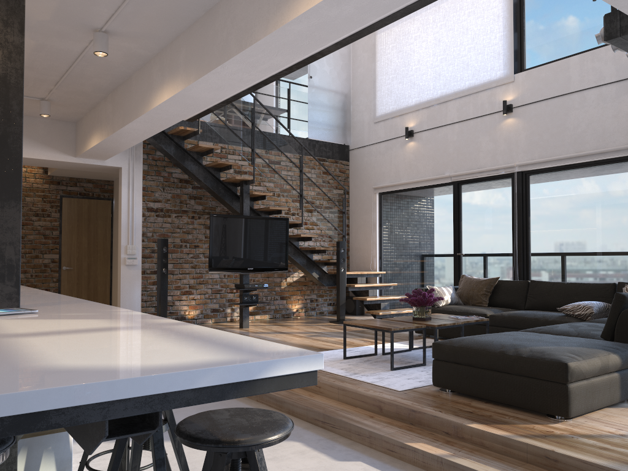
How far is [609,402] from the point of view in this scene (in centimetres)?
330

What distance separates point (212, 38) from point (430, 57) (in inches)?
203

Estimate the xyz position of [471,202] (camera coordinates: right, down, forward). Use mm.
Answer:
(2197, -581, 7564)

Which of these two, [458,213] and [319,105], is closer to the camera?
[458,213]

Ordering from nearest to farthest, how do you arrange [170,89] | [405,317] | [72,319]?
1. [72,319]
2. [170,89]
3. [405,317]

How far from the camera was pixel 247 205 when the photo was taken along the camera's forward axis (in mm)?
7426

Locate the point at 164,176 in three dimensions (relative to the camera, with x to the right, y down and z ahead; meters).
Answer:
(-2.09, -0.93, 7.57)

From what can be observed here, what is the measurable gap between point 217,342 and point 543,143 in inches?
246

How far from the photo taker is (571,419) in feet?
10.2

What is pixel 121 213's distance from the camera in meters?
7.23

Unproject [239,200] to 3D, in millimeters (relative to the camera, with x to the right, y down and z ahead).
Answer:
(-1061, -612, 7740)

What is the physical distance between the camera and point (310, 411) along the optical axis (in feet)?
12.2

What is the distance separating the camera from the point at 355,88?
31.1 ft

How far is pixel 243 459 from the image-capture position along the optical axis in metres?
1.71

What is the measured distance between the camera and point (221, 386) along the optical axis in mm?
1065

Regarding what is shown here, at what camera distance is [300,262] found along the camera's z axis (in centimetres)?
834

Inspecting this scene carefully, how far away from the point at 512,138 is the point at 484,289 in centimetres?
201

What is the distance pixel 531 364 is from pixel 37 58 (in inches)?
181

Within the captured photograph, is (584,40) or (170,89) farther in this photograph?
(584,40)

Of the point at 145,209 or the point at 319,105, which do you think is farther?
the point at 319,105

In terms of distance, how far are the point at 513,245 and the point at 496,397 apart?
400 cm

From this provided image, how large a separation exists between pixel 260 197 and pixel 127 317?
225 inches

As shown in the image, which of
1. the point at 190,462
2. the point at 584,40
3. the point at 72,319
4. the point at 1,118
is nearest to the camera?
the point at 72,319
